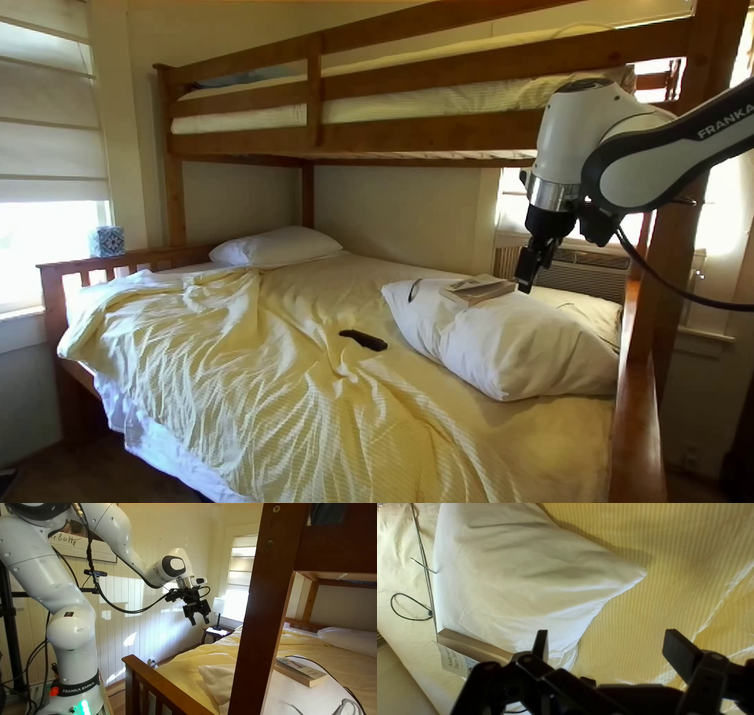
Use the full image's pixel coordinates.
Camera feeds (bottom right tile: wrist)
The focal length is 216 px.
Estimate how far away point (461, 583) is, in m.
0.412
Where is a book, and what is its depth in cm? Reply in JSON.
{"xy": [474, 647], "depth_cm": 47.4}
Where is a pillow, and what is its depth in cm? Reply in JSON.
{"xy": [509, 576], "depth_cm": 38.2}
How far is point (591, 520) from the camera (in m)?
0.426
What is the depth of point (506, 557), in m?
0.381
